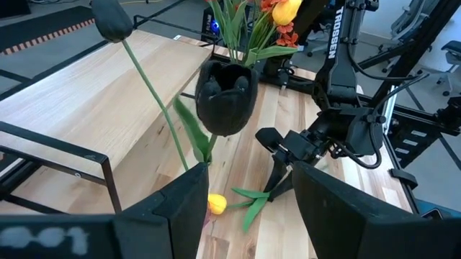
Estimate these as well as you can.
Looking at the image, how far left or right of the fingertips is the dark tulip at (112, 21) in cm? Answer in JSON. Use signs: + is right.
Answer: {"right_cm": -13.4}
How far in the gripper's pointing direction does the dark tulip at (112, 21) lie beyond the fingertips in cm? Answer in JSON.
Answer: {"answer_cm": 16.8}
